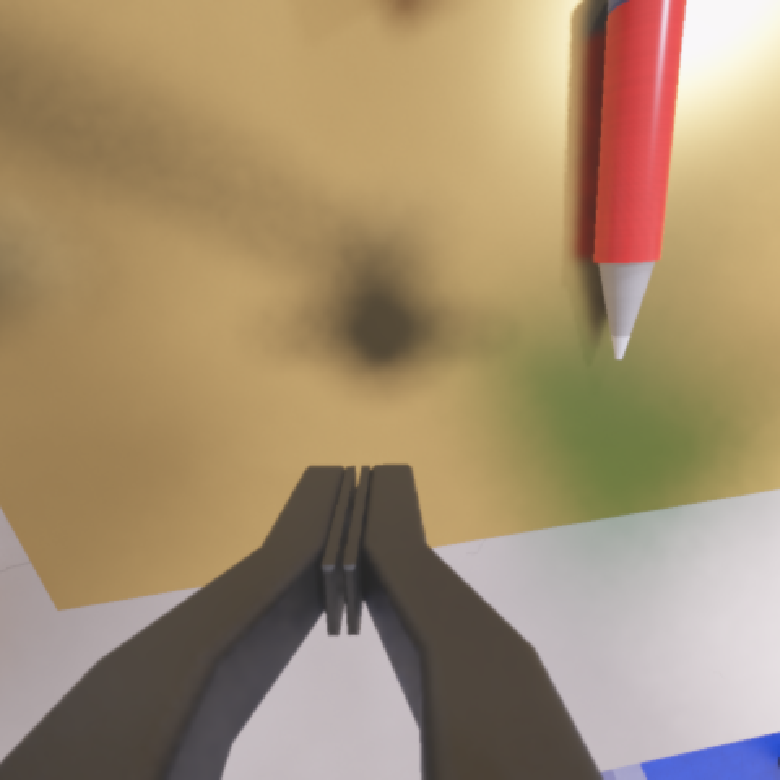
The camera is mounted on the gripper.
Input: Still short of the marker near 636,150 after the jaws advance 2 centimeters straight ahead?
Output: Yes
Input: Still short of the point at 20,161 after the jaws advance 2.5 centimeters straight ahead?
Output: Yes
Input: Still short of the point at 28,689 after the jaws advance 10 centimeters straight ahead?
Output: No
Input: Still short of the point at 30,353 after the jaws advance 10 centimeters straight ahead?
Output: No
